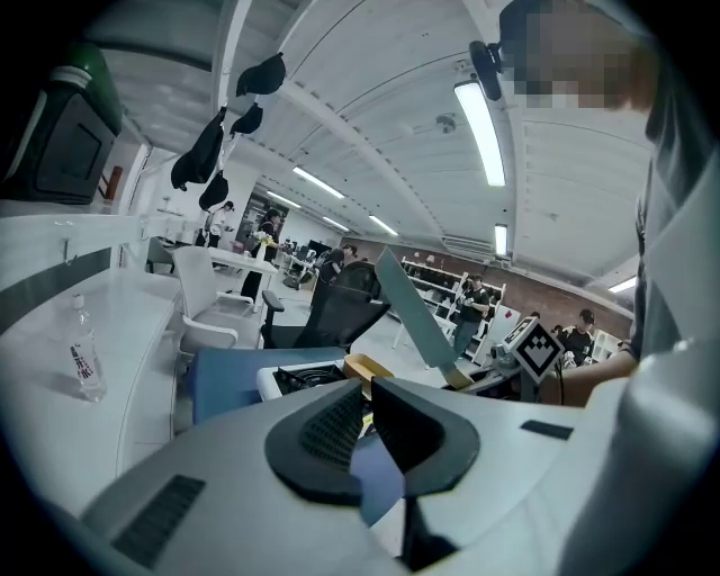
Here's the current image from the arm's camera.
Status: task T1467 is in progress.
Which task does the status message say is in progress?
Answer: The task in progress is T1467.
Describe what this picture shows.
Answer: A fisheye view from a gripper shows a bright white workspace with desks, office chairs, shelves and several people, with a cleaver-like blade just beyond the jaws.
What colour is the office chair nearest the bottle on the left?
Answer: White
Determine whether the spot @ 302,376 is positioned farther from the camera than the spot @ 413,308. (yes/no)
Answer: Yes
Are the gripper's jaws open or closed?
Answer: Partly open
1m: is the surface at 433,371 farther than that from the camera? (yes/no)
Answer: Yes
